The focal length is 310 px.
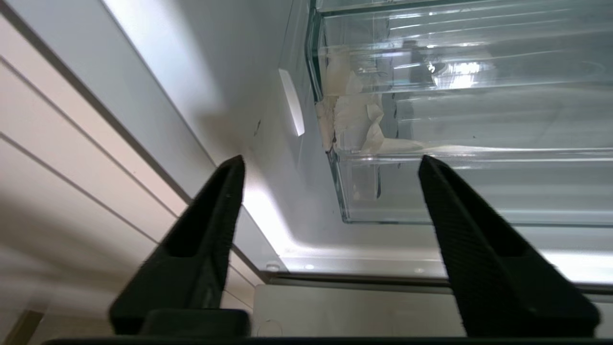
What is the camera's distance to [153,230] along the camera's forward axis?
26.5 centimetres

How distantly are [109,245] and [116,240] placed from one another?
0.90 inches

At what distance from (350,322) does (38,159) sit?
9.35 inches

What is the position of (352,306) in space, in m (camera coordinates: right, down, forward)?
(0.037, 0.106, 0.245)

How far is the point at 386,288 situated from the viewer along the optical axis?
0.249 metres

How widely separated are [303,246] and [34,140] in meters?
0.173

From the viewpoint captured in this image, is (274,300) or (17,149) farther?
(274,300)

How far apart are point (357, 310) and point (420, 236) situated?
0.079m

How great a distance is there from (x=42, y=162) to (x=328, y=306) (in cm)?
21.9

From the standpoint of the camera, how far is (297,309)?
25.0cm

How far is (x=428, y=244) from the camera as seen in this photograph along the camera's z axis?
216 millimetres

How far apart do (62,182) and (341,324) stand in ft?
0.733

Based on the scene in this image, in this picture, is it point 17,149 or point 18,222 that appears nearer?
point 17,149

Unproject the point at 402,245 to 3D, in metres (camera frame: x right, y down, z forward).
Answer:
(0.068, 0.052, 0.219)

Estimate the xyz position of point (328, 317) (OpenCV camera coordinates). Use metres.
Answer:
(0.018, 0.113, 0.243)

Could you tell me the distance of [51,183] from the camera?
0.705 ft

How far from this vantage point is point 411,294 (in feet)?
0.798

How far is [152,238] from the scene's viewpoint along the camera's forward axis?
0.284 metres

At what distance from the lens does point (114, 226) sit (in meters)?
0.274

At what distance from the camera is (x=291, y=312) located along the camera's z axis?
0.250 m
